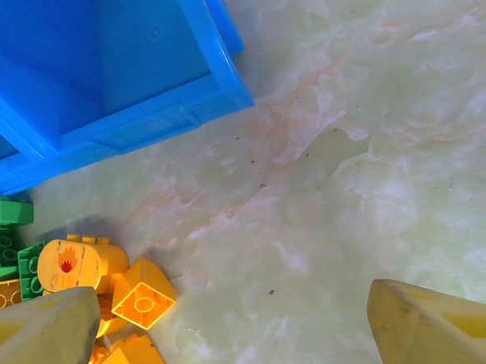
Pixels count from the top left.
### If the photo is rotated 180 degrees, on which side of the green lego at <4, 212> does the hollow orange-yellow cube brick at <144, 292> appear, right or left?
left

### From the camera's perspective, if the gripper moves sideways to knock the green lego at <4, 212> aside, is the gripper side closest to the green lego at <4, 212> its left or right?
left

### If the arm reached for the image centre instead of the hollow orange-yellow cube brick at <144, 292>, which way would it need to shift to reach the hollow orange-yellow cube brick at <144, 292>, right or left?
left

